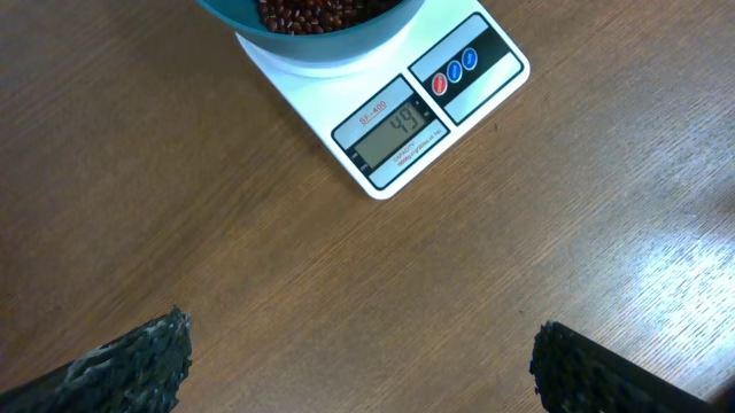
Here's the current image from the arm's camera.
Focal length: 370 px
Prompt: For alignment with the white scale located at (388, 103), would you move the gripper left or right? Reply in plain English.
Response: Going by the photo, right.

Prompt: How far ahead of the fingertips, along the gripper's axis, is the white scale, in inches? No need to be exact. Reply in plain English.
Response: 8 inches or so.

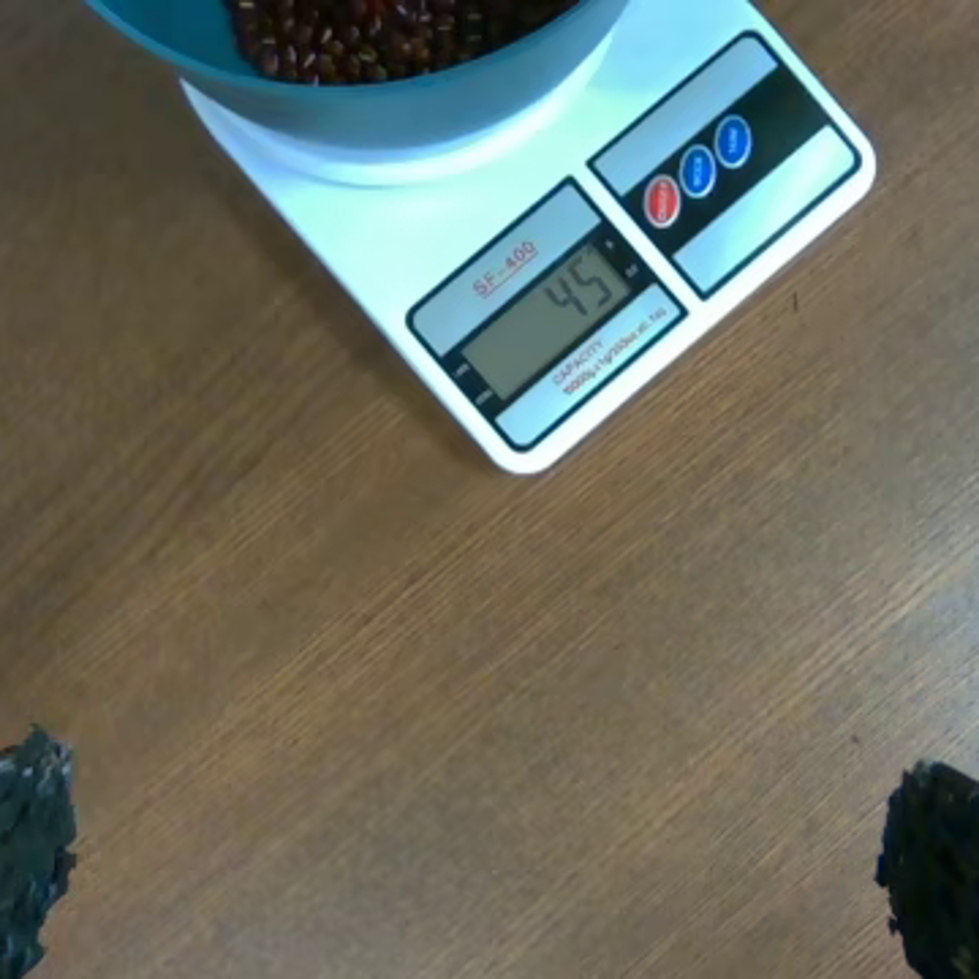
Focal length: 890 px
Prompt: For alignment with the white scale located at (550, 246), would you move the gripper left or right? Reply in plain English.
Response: Going by the photo, right.

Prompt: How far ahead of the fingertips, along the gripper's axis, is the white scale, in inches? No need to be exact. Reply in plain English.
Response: 8 inches or so.

